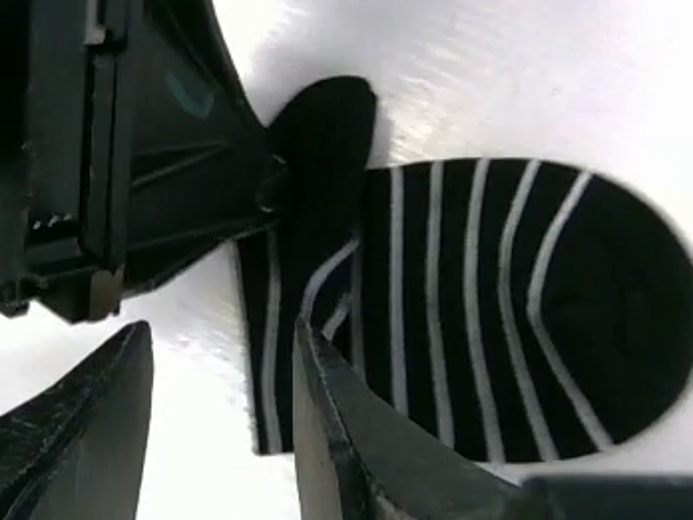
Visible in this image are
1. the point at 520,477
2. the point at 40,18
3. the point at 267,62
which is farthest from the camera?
the point at 267,62

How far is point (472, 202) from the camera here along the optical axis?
22.2 centimetres

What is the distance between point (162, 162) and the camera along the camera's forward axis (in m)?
0.163

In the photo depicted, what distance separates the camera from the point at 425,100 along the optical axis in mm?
226

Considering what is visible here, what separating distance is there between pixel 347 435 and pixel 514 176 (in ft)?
0.467

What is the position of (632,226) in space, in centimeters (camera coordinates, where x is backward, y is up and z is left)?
(-21.5, 0.9, -7.4)

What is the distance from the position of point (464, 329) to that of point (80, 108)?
0.132m

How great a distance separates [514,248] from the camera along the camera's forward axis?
21.9 cm

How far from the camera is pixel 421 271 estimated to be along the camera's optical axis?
22.2 centimetres

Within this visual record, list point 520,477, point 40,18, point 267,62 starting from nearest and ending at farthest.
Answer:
1. point 40,18
2. point 520,477
3. point 267,62

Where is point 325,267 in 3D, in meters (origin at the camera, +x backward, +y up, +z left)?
(-0.218, -0.002, 0.006)

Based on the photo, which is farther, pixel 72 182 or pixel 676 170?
pixel 676 170

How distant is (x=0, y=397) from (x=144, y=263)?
0.363ft

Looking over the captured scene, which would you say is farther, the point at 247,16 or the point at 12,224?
the point at 247,16

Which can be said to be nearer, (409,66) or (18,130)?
(18,130)

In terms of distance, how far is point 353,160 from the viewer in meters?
0.219

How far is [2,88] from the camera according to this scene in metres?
0.115

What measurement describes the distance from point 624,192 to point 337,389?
13.5 cm

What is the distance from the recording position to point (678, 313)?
0.212 metres

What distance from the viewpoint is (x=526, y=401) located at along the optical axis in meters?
0.215

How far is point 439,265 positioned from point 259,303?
0.052 meters

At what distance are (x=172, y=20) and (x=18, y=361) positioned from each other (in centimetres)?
13.5

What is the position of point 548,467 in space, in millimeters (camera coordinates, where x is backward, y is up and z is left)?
(-213, -54, -52)
